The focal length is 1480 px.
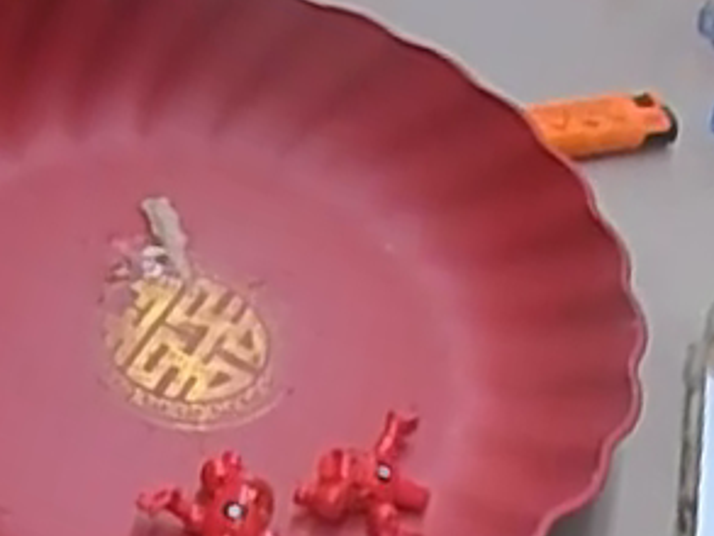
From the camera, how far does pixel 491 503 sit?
1.416 feet

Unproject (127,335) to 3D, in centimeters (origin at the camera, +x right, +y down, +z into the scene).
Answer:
(-7.0, 2.1, 45.1)

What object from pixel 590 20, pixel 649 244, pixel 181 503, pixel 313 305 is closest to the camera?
pixel 181 503

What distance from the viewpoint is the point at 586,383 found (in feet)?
1.450

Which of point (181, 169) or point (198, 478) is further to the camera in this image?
point (181, 169)

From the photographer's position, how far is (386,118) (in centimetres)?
51.8

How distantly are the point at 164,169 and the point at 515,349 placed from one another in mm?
135

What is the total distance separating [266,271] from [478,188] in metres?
0.077

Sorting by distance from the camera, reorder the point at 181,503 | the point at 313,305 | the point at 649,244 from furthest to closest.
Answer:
the point at 649,244, the point at 313,305, the point at 181,503

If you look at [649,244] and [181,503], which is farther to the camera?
[649,244]

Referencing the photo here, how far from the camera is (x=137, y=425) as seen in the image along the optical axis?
429 millimetres

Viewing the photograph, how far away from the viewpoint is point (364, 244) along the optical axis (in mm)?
502

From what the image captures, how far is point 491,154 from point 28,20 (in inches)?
6.44

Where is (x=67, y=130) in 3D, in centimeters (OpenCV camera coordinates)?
(-10.0, -4.8, 50.5)

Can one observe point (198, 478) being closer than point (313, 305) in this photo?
Yes

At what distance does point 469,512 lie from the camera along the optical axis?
43.1 centimetres

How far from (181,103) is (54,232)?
72mm

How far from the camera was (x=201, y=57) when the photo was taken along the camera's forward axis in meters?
0.522

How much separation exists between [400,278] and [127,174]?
0.329 feet

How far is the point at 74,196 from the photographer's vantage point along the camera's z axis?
495 mm

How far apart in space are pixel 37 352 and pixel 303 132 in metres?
0.134

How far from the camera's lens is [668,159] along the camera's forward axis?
58.4 centimetres

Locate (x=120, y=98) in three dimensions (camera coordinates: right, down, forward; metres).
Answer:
(-0.083, -0.059, 0.513)
